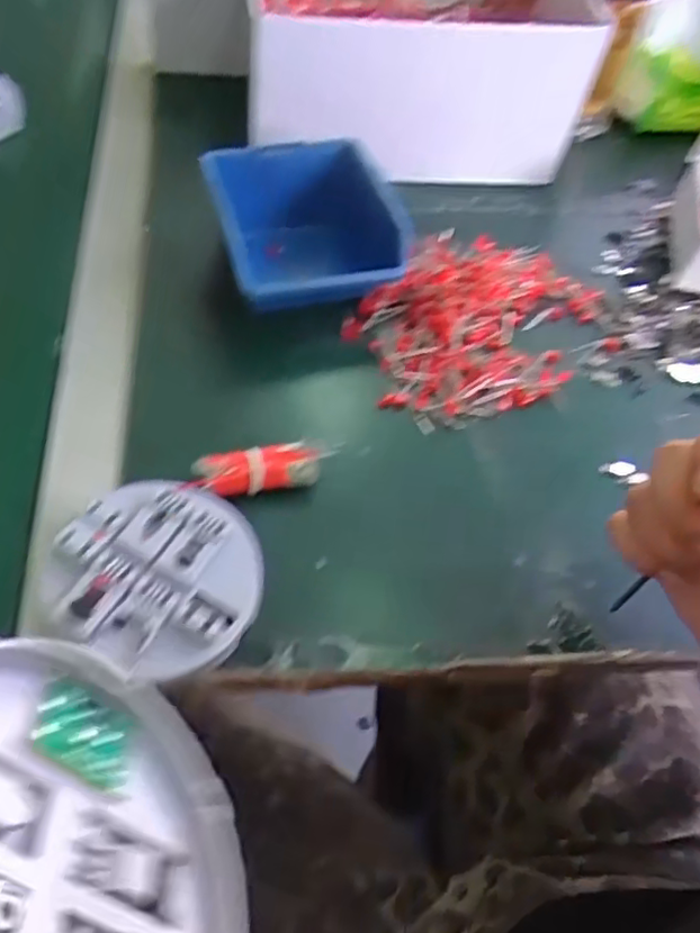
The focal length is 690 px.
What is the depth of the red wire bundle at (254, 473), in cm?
37.5
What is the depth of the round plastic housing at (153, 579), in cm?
33.5
